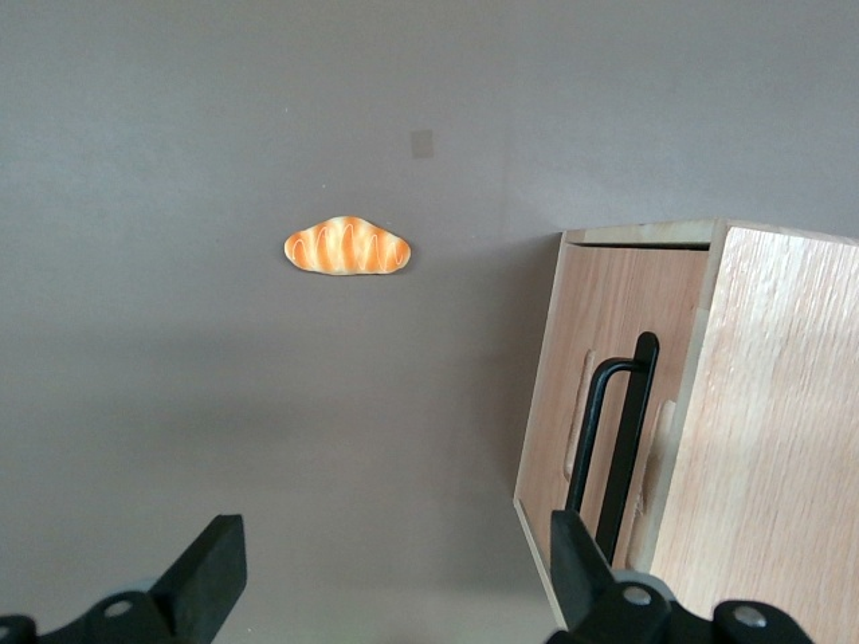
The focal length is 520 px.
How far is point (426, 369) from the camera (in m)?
0.62
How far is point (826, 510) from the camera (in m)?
0.31
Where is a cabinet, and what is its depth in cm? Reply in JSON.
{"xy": [785, 444], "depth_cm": 29.8}
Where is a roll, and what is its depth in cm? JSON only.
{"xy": [346, 248], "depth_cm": 56.0}
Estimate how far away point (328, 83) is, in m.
0.57
